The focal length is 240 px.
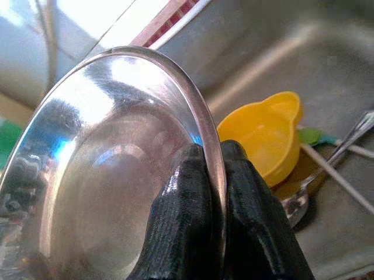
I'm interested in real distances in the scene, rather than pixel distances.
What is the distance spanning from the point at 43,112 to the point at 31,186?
0.06 m

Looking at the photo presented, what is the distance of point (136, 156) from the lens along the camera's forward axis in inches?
5.82

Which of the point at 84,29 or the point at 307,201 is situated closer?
the point at 307,201

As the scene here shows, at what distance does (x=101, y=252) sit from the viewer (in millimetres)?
145

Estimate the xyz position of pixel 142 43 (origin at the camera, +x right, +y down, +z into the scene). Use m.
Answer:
(-0.070, -0.144, 0.360)

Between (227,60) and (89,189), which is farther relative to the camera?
(227,60)

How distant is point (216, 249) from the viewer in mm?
66

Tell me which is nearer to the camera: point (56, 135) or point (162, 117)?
point (162, 117)

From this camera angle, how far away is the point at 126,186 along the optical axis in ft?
0.47

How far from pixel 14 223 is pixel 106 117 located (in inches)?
4.50

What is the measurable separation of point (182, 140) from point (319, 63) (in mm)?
270

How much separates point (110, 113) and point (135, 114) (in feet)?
0.09

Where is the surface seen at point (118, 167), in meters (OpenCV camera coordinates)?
(-0.046, 0.020, 0.155)

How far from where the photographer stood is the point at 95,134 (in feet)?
0.60

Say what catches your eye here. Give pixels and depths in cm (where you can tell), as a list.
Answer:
- spoon (297,206)
- yellow cup (265,133): 26.3 cm

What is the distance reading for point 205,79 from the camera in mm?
374

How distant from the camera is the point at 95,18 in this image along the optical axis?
37.1cm

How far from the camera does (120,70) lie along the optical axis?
0.14 metres
